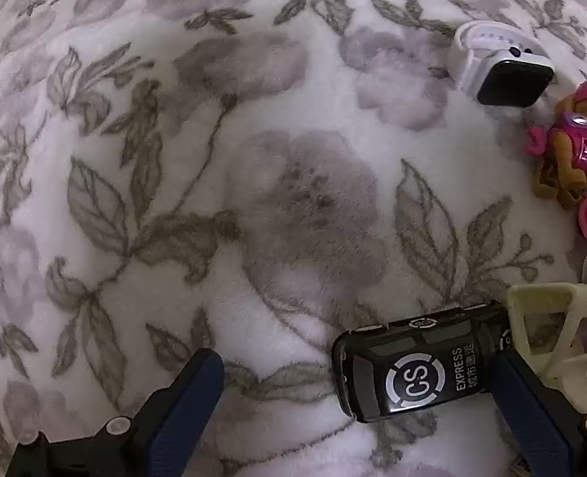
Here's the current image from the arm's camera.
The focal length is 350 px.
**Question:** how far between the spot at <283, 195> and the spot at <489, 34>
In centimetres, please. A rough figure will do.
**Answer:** 14 cm

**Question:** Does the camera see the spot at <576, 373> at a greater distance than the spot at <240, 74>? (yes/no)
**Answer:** No

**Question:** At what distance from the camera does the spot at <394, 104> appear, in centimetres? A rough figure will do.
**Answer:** 14 cm

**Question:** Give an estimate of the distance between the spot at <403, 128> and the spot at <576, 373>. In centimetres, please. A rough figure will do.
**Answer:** 12 cm

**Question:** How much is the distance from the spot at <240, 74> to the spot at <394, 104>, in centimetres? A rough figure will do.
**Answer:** 7 cm

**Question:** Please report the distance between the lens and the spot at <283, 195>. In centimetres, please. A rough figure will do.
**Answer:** 14 cm

